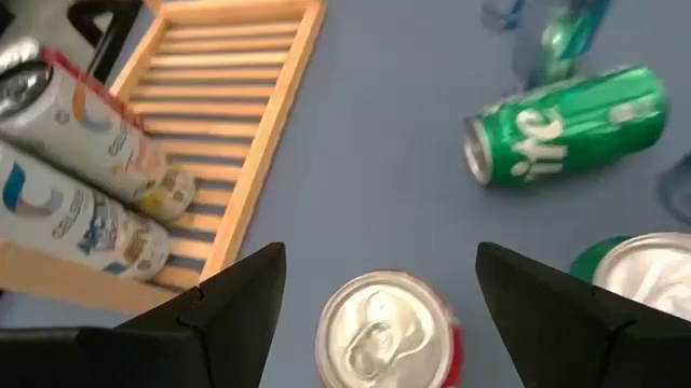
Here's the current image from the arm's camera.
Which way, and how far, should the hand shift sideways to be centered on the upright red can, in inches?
0.3in to the right

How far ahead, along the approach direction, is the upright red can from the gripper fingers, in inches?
0.8in

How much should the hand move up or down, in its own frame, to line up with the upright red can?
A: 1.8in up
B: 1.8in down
B

